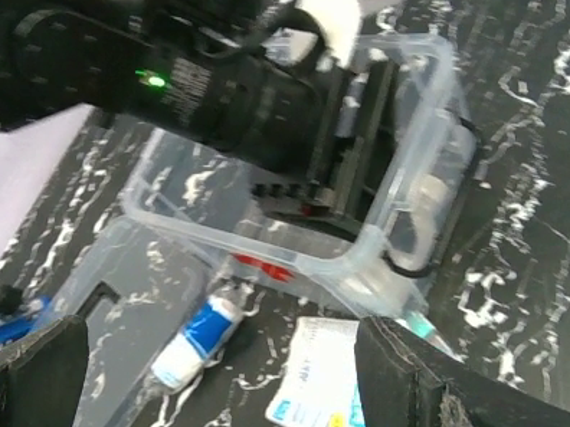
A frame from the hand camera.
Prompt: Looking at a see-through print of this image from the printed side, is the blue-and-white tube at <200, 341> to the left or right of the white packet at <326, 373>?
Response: Left.

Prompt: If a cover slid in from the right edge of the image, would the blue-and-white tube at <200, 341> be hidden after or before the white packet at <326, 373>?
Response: After.

